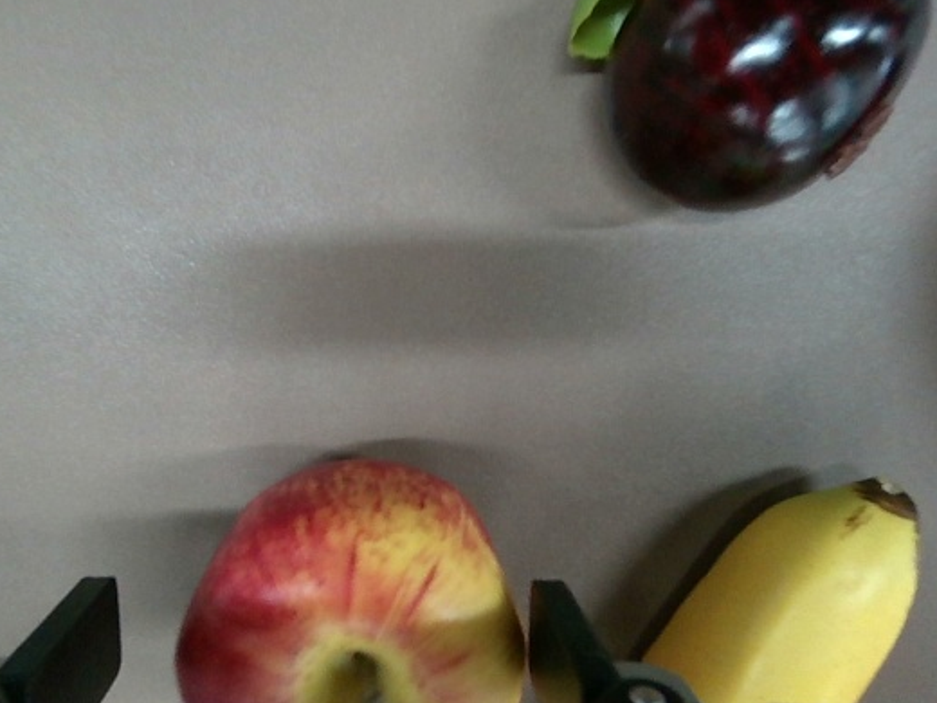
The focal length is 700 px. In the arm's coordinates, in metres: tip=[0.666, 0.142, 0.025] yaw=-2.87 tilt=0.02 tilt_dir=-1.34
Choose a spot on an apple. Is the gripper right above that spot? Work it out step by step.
Apple: pixel (352, 633)
Going straight down, the gripper lands at: (324, 617)
Offset right in the image ≈ 0.009 m
Offset up in the image ≈ 0.012 m, ignoring height (the point only appears below the landing spot because of the viewpoint)
Image right, in the arm's axes = (cos(yaw), sin(yaw)) = (cos(-2.87), sin(-2.87)) = (-0.963, -0.268)
Image up, in the arm's axes = (-sin(yaw), cos(yaw)) = (0.268, -0.963)
Move = offset right × image right + offset up × image up = 0.009 × (-0.963, -0.268) + 0.012 × (0.268, -0.963) = (-0.005, -0.014) m
Target = tip + move = (0.666, 0.142) + (-0.005, -0.014) = (0.661, 0.128) m
Length of the move = √((-0.005)² + (-0.014)²) = 0.015 m
Lined up (within 0.02 m)? 0.015 < 0.02, so yes
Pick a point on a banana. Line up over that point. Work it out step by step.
Banana: pixel (791, 620)
Going straight down, the gripper lands at: (324, 617)
Offset right in the image ≈ 0.110 m
Offset up in the image ≈ -0.003 m
Image right, in the arm's axes = (cos(yaw), sin(yaw)) = (cos(-2.87), sin(-2.87)) = (-0.963, -0.268)
Image up, in the arm's axes = (-sin(yaw), cos(yaw)) = (0.268, -0.963)
Move = offset right × image right + offset up × image up = 0.110 × (-0.963, -0.268) + (-0.003) × (0.268, -0.963) = (-0.107, -0.027) m
Target = tip + move = (0.666, 0.142) + (-0.107, -0.027) = (0.559, 0.115) m
Length of the move = √((-0.107)² + (-0.027)²) = 0.110 m
Already lined up (within 0.02 m)? 0.110 ≥ 0.02, so no
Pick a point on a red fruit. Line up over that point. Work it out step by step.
Red fruit: pixel (764, 56)
Going straight down, the gripper lands at: (324, 617)
Offset right in the image ≈ 0.090 m
Offset up in the image ≈ 0.119 m
Image right, in the arm's axes = (cos(yaw), sin(yaw)) = (cos(-2.87), sin(-2.87)) = (-0.963, -0.268)
Image up, in the arm's axes = (-sin(yaw), cos(yaw)) = (0.268, -0.963)
Move = offset right × image right + offset up × image up = 0.090 × (-0.963, -0.268) + 0.119 × (0.268, -0.963) = (-0.055, -0.139) m
Target = tip + move = (0.666, 0.142) + (-0.055, -0.139) = (0.611, 0.003) m
Length of the move = √((-0.055)² + (-0.139)²) = 0.149 m
Already lined up (within 0.02 m)? 0.149 ≥ 0.02, so no
